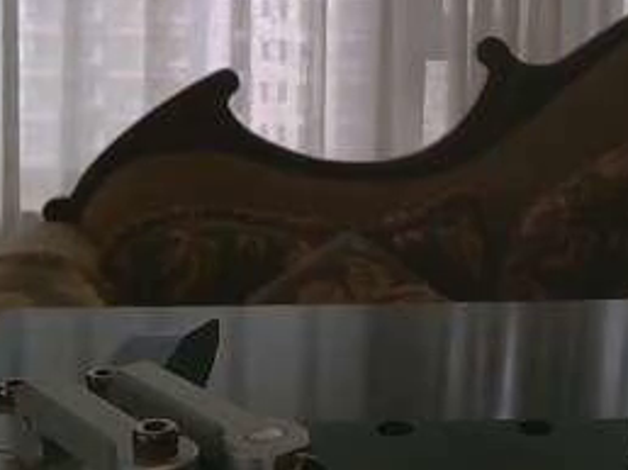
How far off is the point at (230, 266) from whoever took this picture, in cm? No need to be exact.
168
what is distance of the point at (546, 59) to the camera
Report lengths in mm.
2509
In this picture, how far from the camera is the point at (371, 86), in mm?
2508
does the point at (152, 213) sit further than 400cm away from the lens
No
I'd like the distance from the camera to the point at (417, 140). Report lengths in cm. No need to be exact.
255
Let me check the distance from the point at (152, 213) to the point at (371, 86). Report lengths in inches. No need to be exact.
38
